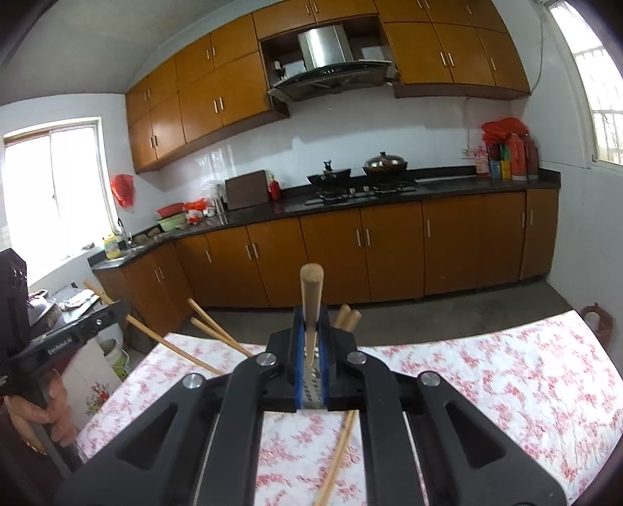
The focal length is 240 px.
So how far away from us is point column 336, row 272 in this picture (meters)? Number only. 1.57
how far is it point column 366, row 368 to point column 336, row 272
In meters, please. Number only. 1.51
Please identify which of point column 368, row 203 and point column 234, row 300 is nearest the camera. point column 368, row 203
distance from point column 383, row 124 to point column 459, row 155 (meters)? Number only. 0.68
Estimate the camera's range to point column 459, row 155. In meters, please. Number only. 1.55
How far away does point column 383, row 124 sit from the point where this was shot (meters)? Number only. 1.62
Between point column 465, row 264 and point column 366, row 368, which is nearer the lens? point column 366, row 368
